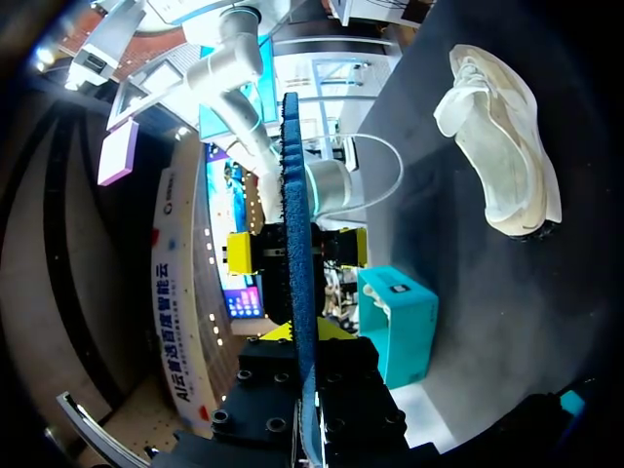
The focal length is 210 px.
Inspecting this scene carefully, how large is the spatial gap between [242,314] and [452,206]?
767.6 cm

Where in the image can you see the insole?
(298, 263)

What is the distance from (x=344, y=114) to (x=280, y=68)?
168.5 centimetres

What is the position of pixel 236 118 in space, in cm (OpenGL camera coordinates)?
(-18.5, 30.3, -43.2)

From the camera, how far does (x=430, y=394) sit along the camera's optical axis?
15.85 inches

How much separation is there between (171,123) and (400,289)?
583.5 cm

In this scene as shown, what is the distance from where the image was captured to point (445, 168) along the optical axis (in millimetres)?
354

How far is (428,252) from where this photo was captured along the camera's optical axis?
0.48 m

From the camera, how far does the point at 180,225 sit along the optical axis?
5.18 m

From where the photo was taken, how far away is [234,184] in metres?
6.51

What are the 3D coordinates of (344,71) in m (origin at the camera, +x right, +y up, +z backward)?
(0.537, 2.592, -2.390)

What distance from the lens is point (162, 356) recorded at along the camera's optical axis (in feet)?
14.70

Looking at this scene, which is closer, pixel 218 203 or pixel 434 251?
pixel 434 251

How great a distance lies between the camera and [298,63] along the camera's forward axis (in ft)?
7.59

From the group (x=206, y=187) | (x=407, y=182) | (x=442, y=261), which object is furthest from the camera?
(x=206, y=187)

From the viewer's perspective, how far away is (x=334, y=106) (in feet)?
11.54

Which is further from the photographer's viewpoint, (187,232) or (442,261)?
(187,232)

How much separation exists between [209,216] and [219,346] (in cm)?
456.7
